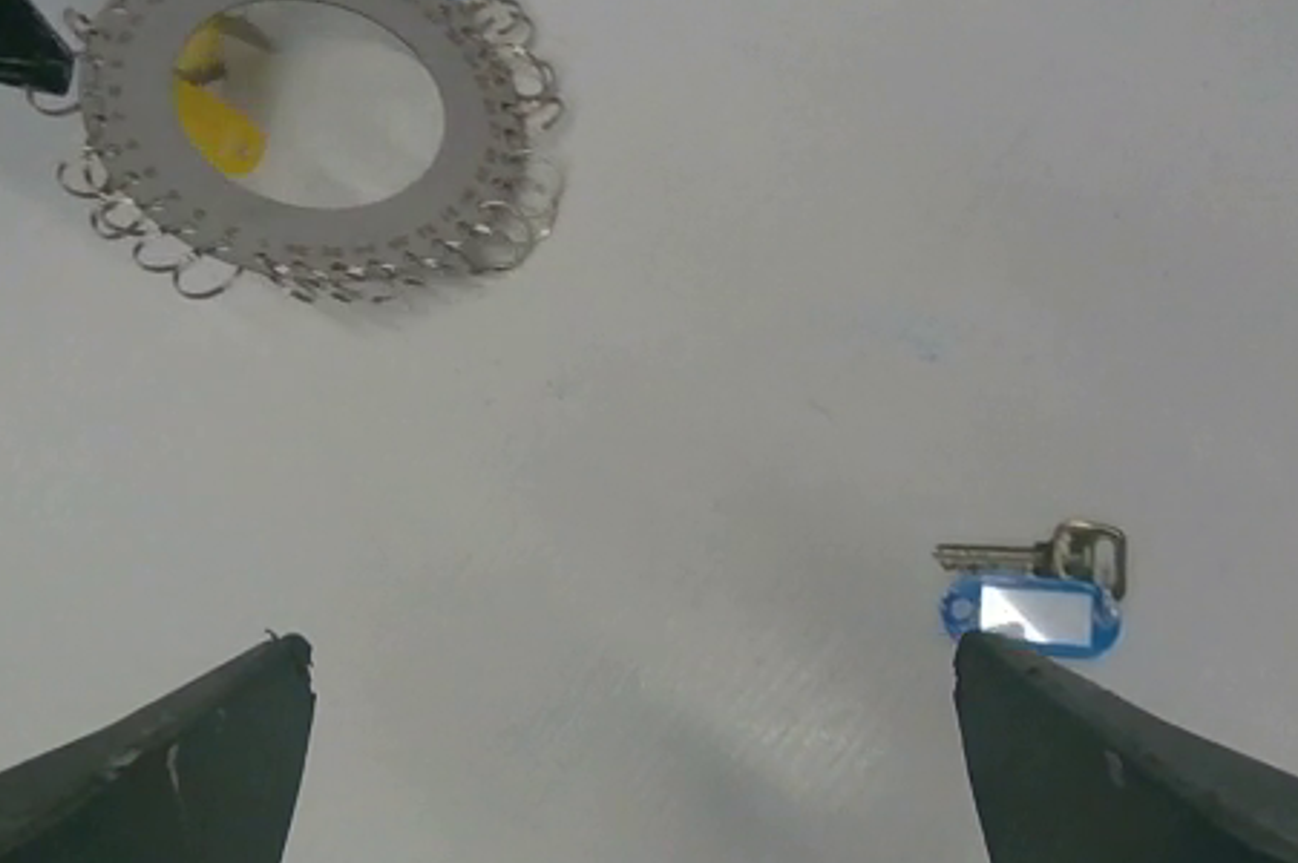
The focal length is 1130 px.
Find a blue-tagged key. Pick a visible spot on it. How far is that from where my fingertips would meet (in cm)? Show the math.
Where the fingertips would meet: at (631, 665), depth ≈ 14.9 cm
Blue-tagged key: at (1057, 617), depth ≈ 31.6 cm
Ahead = object depth - fingertip depth = 31.6 - 14.9 = 16.7 cm
Right of the fingertips ≈ 11.9 cm
Down from the fingertips ≈ 0.6 cm
Total distance = √(ahead² + right² + down²) = √(16.7² + 11.9² + 0.6²) = 20.5 cm
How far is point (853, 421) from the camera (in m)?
0.343
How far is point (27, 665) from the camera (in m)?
0.389
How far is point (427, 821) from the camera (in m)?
0.346
